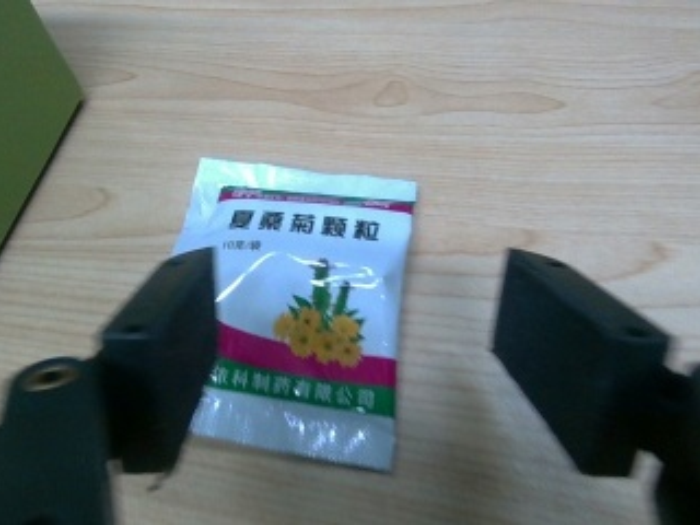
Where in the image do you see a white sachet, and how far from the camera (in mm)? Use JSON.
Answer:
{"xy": [305, 337], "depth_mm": 118}

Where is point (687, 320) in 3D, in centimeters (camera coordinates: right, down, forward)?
(8.3, 1.4, 12.5)

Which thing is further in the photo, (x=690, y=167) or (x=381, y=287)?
(x=690, y=167)

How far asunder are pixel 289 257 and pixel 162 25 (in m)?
0.147

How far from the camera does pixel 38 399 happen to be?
57 millimetres

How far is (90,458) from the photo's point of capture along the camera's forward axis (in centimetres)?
4.9

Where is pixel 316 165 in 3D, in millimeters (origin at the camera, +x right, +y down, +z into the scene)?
(-11, -32, 157)

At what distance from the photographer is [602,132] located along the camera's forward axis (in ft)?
0.524

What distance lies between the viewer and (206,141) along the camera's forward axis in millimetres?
164

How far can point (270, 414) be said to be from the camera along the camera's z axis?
111mm

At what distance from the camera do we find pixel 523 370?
8.9cm

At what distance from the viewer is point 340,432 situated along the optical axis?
0.109 m

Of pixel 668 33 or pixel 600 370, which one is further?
pixel 668 33

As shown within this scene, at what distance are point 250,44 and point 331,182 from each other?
88mm

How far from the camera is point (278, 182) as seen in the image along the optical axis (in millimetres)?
147

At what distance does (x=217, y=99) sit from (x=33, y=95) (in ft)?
0.203

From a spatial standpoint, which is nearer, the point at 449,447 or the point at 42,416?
the point at 42,416

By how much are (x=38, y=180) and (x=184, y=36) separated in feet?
0.294
